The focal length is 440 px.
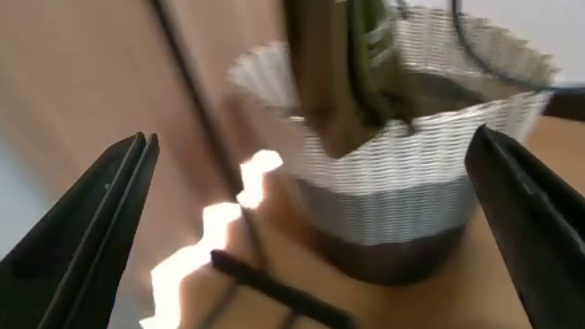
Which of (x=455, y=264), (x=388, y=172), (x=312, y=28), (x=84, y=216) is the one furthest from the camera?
(x=455, y=264)

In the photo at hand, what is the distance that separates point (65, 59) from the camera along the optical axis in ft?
1.90

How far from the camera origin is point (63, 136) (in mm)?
608

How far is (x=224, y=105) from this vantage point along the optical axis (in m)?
0.87

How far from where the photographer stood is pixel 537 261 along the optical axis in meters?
0.12

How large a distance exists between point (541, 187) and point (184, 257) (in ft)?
2.79

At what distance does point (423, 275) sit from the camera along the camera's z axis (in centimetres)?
89.8

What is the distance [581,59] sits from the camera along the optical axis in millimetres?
1098

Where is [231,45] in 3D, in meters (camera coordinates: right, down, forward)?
(-0.121, -0.232, 0.841)

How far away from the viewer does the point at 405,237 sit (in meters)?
0.79

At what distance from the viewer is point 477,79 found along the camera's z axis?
0.78 metres

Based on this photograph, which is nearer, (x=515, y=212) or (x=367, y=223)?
(x=515, y=212)

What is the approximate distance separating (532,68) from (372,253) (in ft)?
1.36

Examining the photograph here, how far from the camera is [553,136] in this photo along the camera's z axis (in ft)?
3.69

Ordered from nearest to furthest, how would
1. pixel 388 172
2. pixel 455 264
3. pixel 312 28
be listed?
pixel 312 28 < pixel 388 172 < pixel 455 264

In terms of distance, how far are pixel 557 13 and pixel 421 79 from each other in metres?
0.48

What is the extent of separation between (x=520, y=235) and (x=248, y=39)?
32.31 inches

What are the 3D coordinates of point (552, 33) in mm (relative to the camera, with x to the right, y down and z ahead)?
(645, -326, 1091)

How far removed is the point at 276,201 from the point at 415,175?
487mm

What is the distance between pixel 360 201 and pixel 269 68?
27.8 cm

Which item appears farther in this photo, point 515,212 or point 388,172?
point 388,172

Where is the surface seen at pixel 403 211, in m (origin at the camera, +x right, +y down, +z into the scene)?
(0.183, 0.077, 0.731)

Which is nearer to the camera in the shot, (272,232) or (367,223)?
(367,223)
